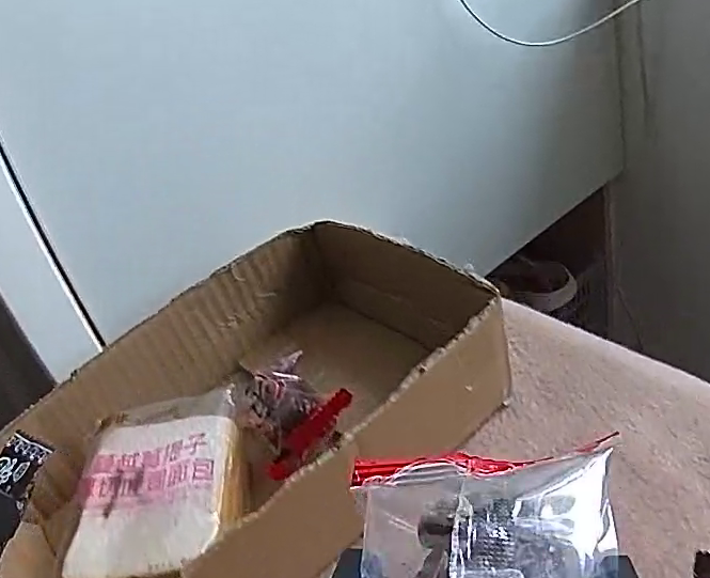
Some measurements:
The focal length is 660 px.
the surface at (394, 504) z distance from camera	11 centimeters
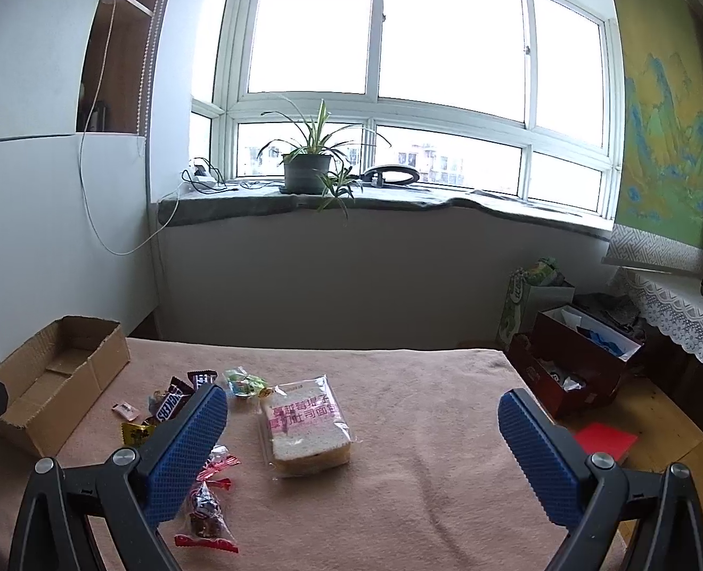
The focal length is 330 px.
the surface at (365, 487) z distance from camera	27 centimeters
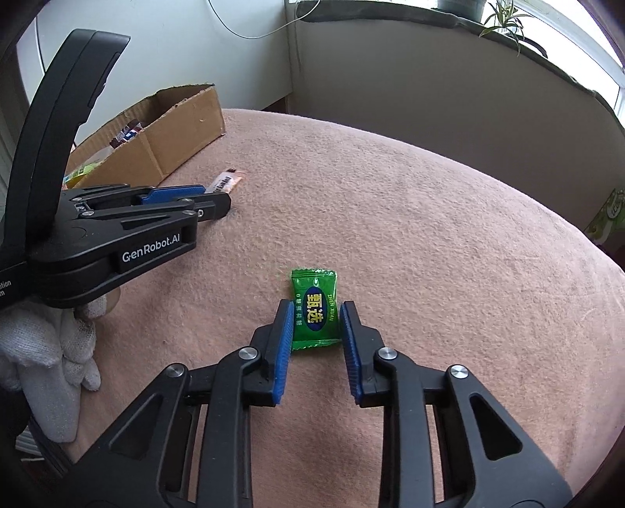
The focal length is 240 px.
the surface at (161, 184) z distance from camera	20 centimeters
